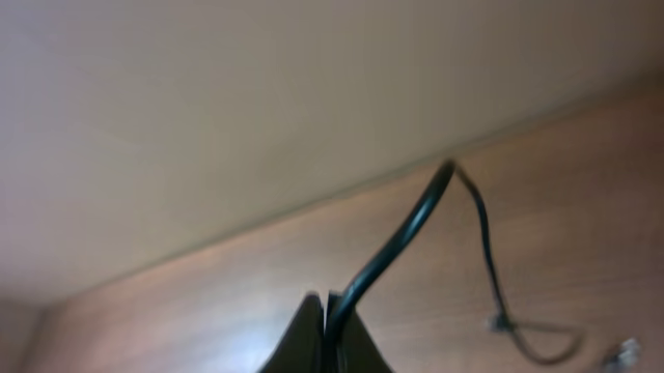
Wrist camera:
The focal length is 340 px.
Where along the depth axis is point (577,167), counting from the camera? -> 47.9 cm.
quick q: point (334,195) farther from cam than point (28,63)? -> Yes.
What's the depth of point (143,247) in this frame? -> 73.1 cm.
Find how much deeper point (503,177) is than point (249,61) in this image. -> 12.2 cm.
In the actual world, point (143,247) is how far from point (334,195)? -> 44.1 cm.
Tell me the distance from the viewpoint to point (630,23). -> 40.2 cm.
how far away is point (28,63) from point (630,23) -> 69.7 cm.
